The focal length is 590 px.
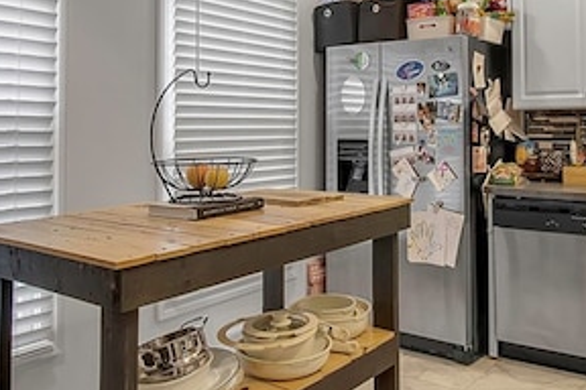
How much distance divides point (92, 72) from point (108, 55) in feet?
0.37

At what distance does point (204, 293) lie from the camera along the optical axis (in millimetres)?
3206

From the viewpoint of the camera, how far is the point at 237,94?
128 inches

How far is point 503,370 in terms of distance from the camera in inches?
126

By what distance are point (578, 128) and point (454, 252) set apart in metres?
1.15

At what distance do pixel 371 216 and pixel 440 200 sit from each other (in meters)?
1.49

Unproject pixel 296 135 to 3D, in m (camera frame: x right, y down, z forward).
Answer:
(0.03, -0.38, 3.66)

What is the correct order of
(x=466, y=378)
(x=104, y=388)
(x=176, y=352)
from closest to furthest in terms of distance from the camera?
(x=104, y=388), (x=176, y=352), (x=466, y=378)

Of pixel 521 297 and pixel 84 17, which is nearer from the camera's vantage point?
pixel 84 17

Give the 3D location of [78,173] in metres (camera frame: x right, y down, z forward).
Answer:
(-0.90, -0.11, 2.63)

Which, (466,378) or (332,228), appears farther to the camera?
(466,378)

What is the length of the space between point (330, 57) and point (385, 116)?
55cm

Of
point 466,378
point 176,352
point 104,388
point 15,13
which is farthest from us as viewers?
point 466,378

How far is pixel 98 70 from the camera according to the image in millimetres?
2656

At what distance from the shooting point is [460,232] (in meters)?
3.20

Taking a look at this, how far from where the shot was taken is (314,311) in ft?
6.94

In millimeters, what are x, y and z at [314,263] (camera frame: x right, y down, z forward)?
(155, 423, 3916)

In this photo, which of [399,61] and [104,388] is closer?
[104,388]

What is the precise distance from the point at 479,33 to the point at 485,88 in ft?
1.03

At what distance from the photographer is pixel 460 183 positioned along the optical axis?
319 centimetres

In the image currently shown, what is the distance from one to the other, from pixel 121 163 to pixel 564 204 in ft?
7.22

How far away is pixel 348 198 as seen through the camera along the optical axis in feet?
7.01

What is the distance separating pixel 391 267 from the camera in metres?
2.06
